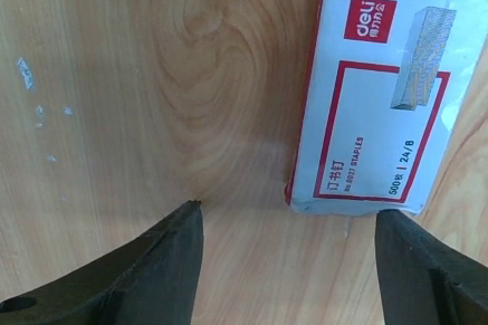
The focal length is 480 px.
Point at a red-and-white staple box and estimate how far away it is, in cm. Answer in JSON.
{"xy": [384, 96], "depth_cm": 11.7}
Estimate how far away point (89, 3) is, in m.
0.114
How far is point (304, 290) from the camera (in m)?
0.177
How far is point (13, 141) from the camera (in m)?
0.135
